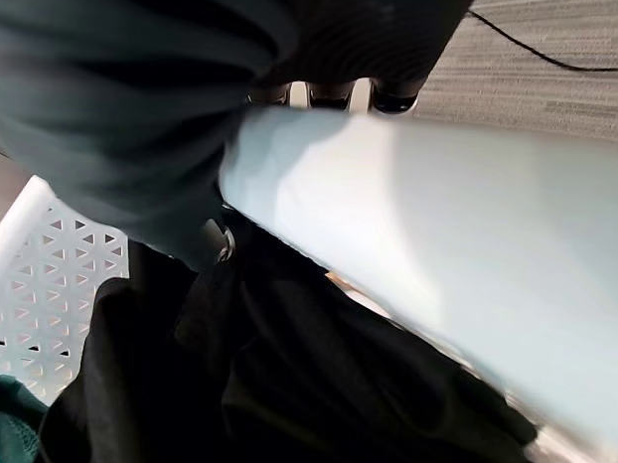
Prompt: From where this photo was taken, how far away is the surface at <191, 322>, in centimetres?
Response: 11.5 centimetres

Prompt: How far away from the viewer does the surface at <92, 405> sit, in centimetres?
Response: 9.6 centimetres

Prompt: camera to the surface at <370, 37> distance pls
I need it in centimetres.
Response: 6.9 centimetres

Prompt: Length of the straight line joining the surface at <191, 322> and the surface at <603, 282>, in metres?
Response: 0.114 metres

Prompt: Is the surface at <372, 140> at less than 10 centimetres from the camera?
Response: yes

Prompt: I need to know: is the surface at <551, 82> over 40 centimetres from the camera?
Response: yes

